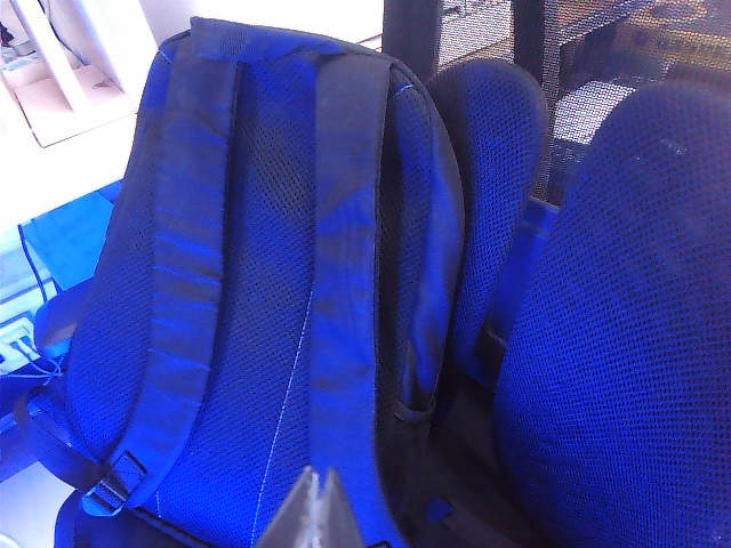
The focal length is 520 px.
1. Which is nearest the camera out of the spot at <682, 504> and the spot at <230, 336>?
the spot at <682, 504>
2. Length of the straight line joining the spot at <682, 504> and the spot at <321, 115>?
33.3 cm
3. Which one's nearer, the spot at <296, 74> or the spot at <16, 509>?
the spot at <296, 74>
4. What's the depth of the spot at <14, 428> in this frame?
123.3 cm
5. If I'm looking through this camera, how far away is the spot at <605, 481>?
35.8 cm
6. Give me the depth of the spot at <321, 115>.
36.6 cm
